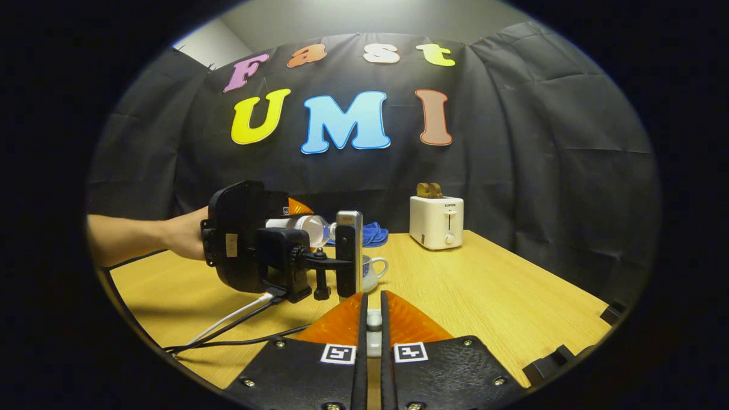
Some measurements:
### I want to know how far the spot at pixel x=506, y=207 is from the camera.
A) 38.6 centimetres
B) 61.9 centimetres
B) 61.9 centimetres

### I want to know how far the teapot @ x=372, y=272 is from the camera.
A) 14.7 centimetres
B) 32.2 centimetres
B) 32.2 centimetres

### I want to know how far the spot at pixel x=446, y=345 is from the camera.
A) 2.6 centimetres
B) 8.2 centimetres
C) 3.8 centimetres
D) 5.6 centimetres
D) 5.6 centimetres

